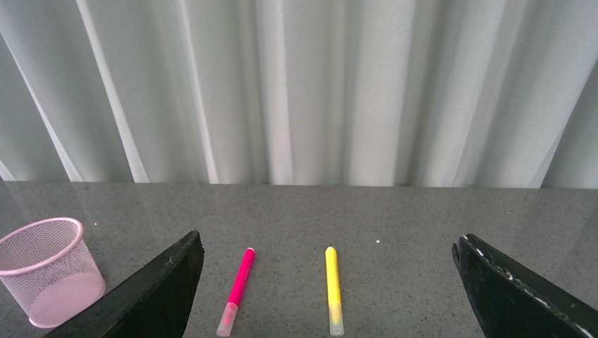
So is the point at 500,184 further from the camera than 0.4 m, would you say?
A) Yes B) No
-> A
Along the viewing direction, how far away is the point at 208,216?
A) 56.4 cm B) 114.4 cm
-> A
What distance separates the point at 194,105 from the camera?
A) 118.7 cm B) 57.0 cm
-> B
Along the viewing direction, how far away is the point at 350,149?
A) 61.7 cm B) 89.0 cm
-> A
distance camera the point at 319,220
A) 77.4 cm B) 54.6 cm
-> B
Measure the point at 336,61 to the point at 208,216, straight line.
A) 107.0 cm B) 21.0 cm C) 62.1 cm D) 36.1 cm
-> D
